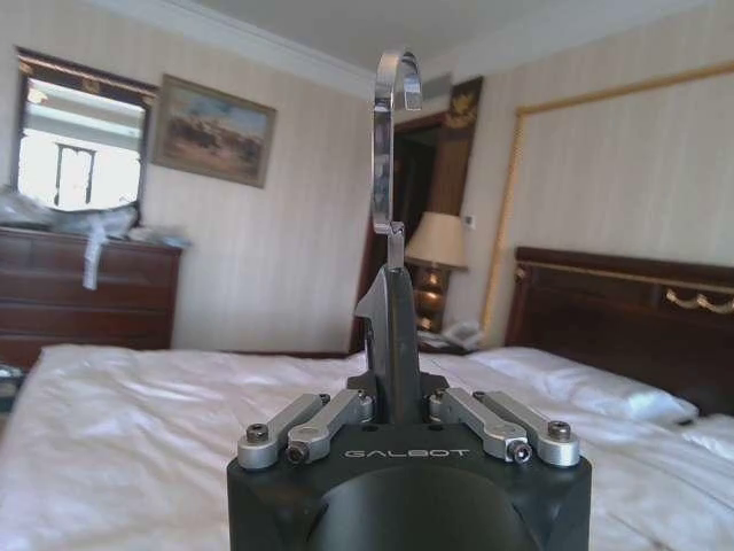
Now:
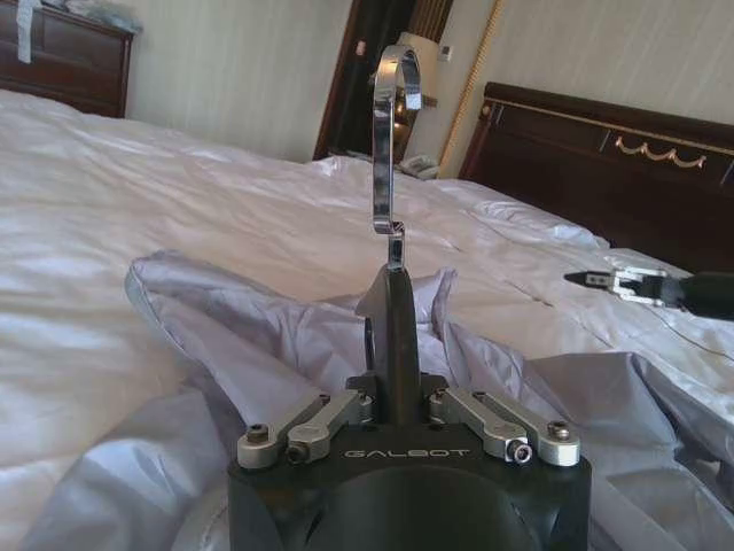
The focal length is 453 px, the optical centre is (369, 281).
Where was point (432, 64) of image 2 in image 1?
[458, 238]
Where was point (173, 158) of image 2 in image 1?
[224, 401]
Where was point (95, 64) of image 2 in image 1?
[149, 279]
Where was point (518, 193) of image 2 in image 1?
[574, 354]
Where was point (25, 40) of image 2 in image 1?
[90, 271]
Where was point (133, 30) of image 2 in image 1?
[183, 246]
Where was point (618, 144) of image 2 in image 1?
[672, 298]
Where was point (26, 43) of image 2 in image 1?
[91, 272]
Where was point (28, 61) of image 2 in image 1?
[91, 287]
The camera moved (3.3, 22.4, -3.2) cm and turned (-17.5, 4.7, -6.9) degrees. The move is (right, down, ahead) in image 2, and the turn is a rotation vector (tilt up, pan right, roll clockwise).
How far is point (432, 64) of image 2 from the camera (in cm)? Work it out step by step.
Match in image 1: (458, 238)
Lens distortion: small
With the camera's turn undone = (458, 238) rotated by (17.5, -4.7, 6.9) degrees = (439, 101)
Parallax in y = 101 − 64 = 37 px
Pixels from centre = 101 − 281 = -180 px
Depth = (focal length × move down − pixels from centre × move ahead) ÷ parallax = (453 × 22.4 − (-180) × (-3.2)) ÷ 37 = (10147.2 − 576) ÷ 37 = 9571.2 ÷ 37 = 258.7 cm
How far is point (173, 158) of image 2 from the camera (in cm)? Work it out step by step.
Match in image 1: (224, 401)
Lens distortion: small
With the camera's turn undone = (224, 401) rotated by (17.5, -4.7, 6.9) degrees = (181, 241)
Parallax in y = 241 − 158 = 83 px
Pixels from centre = 241 − 281 = -40 px
Depth = (focal length × move down − pixels from centre × move ahead) ÷ parallax = (453 × 22.4 − (-40) × (-3.2)) ÷ 83 = (10147.2 − 128) ÷ 83 = 10019.2 ÷ 83 = 120.7 cm
